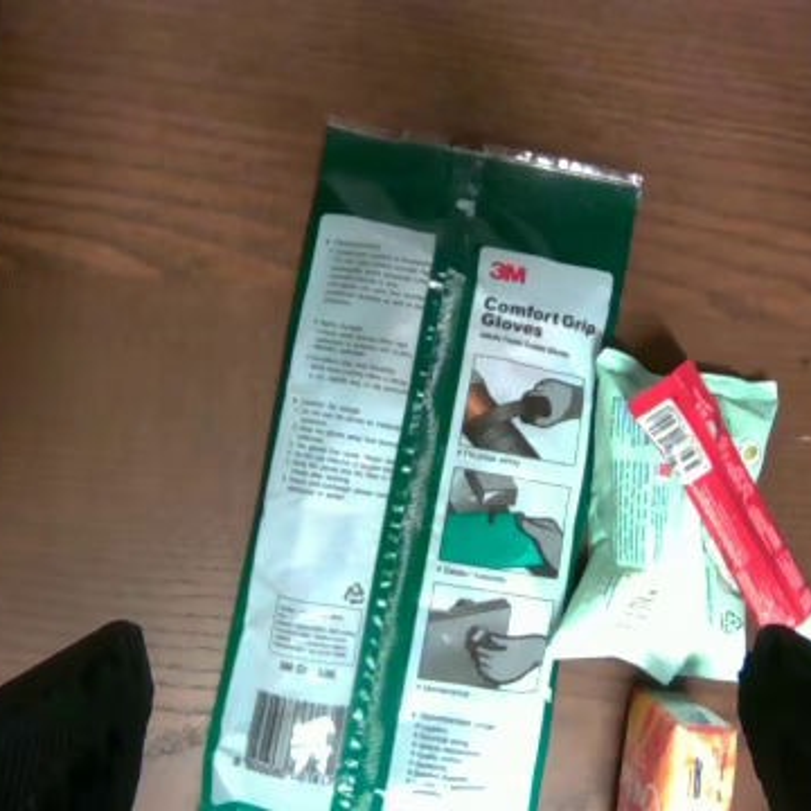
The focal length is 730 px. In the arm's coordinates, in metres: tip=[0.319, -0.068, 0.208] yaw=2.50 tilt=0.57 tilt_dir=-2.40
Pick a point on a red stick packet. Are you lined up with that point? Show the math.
Red stick packet: at (676, 413)
Spot straight below the gripper: (380, 542)
Offset right in the picture ≈ 0.112 m
Offset up in the picture ≈ 0.052 m
Picture right, in the arm's axes = (cos(yaw), sin(yaw)) = (cos(2.50), sin(2.50)) = (-0.801, 0.598)
Picture up, in the arm's axes = (-sin(yaw), cos(yaw)) = (-0.598, -0.801)
Move = offset right · picture right + offset up · picture up = 0.112 · (-0.801, 0.598) + 0.052 · (-0.598, -0.801) = (-0.121, 0.025) m
Goal = tip + move = (0.319, -0.068) + (-0.121, 0.025) = (0.198, -0.043) m
Distance to move = √((-0.121)² + 0.025²) = 0.124 m
Lined up (within 0.02 m)? 0.124 ≥ 0.02, so no
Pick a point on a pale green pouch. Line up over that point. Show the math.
Pale green pouch: at (656, 607)
Spot straight below the gripper: (380, 542)
Offset right in the picture ≈ 0.107 m
Offset up in the picture ≈ -0.024 m
Picture right, in the arm's axes = (cos(yaw), sin(yaw)) = (cos(2.50), sin(2.50)) = (-0.801, 0.598)
Picture up, in the arm's axes = (-sin(yaw), cos(yaw)) = (-0.598, -0.801)
Move = offset right · picture right + offset up · picture up = 0.107 · (-0.801, 0.598) + (-0.024) · (-0.598, -0.801) = (-0.071, 0.083) m
Goal = tip + move = (0.319, -0.068) + (-0.071, 0.083) = (0.248, 0.015) m
Distance to move = √((-0.071)² + 0.083²) = 0.109 m
Lined up before moving (within 0.02 m)? 0.109 ≥ 0.02, so no
